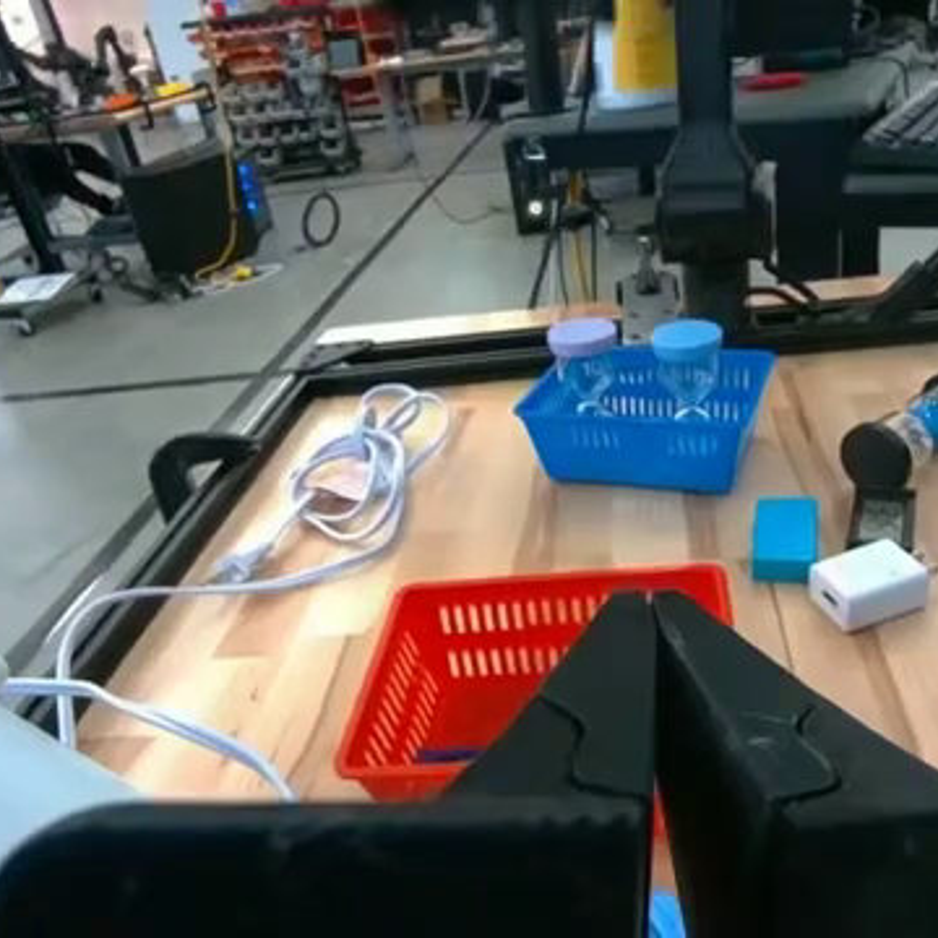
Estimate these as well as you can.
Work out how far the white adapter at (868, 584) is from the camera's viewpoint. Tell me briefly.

41.3 cm, roughly.

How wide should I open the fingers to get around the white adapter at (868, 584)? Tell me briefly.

Probably around 3.9 cm.

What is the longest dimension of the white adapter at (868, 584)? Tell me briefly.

5.6 cm or so.

